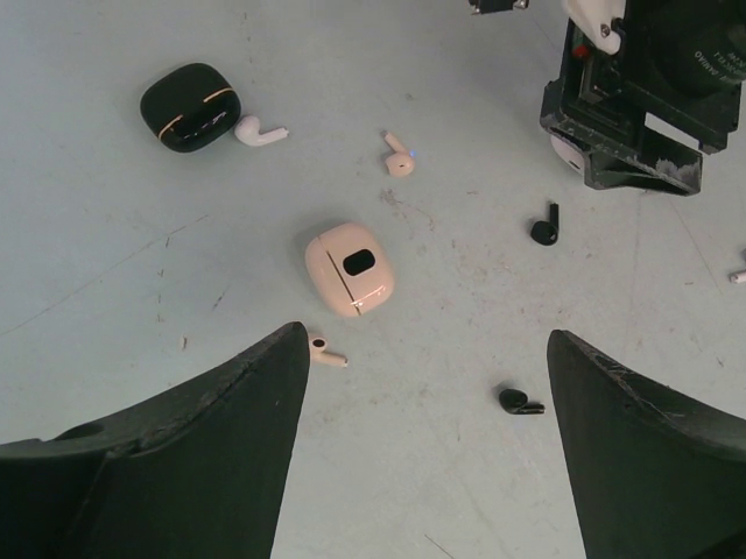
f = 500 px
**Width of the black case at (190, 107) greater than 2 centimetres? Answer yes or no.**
Yes

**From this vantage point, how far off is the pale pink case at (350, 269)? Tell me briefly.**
Looks like 29.2 centimetres.

